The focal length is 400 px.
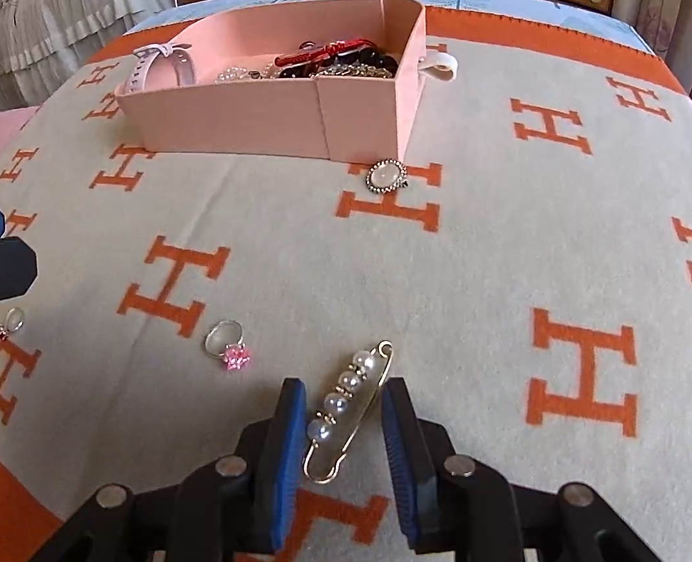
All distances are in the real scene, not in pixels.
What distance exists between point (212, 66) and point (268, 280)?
225mm

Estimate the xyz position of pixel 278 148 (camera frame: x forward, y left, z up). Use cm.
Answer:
(20.2, 3.6, 7.0)

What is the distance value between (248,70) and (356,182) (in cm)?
16.3

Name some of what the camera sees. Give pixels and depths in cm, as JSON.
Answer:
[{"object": "blanket", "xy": [505, 242], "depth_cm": 16.0}, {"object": "round brooch", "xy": [389, 177], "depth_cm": 18.2}, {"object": "pink box", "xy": [237, 121], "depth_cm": 19.2}]

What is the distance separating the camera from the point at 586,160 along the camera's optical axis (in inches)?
7.22

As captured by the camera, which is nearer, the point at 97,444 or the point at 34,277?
the point at 34,277

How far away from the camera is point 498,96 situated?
22.0 cm

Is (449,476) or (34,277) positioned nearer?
(449,476)

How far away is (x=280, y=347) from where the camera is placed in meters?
0.145

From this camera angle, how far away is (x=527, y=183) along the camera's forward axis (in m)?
0.177

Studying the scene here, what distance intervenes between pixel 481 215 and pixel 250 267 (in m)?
0.104

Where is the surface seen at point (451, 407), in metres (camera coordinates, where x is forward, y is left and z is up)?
(0.126, -0.035, -0.043)

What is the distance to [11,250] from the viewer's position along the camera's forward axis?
3.63 inches

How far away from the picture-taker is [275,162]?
204mm

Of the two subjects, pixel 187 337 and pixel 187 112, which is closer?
pixel 187 337

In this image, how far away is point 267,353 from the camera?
0.474 ft

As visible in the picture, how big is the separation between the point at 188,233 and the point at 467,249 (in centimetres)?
12.9

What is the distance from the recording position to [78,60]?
3.578 ft
